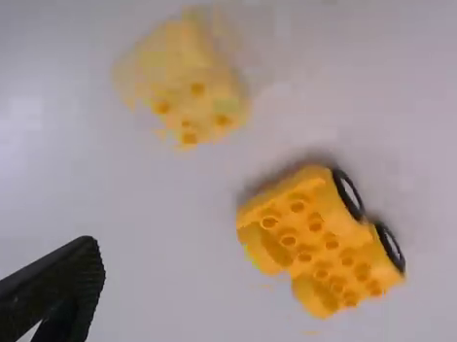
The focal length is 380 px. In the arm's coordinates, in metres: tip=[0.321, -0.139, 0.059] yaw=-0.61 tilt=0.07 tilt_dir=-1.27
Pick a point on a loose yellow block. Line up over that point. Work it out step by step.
Loose yellow block: at (188, 81)
Spot straight below the gripper: (273, 99)
Offset right in the image ≈ -0.034 m
Offset up in the image ≈ 0.015 m
Image right, in the arm's axes = (cos(yaw), sin(yaw)) = (cos(-0.61), sin(-0.61)) = (0.820, -0.573)
Image up, in the arm's axes = (-sin(yaw), cos(yaw)) = (0.573, 0.820)
Move = offset right * image right + offset up * image up = -0.034 * (0.820, -0.573) + 0.015 * (0.573, 0.820) = (-0.019, 0.032) m
Goal = tip + move = (0.321, -0.139) + (-0.019, 0.032) = (0.302, -0.107) m
Length of the move = sqrt((-0.019)^2 + 0.032^2) = 0.037 m
Lined up before moving (within 0.02 m)? 0.037 >= 0.02, so no
